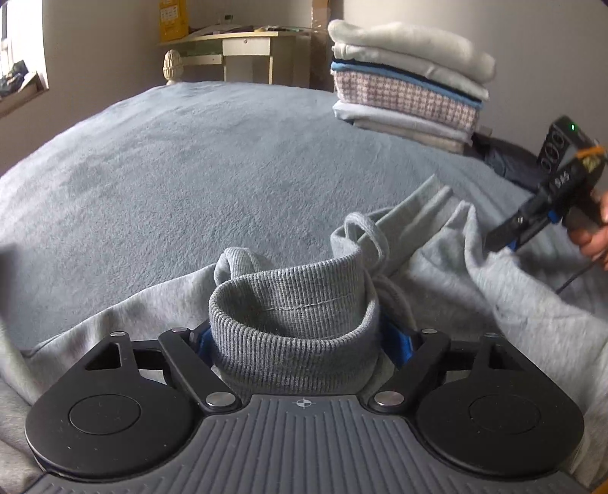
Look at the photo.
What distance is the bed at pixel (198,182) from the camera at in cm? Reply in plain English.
Relative to the camera, the bed at pixel (198,182) sits at a depth of 31.5 cm.
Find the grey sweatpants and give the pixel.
(475,289)
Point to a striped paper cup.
I don't see any striped paper cup in this image.
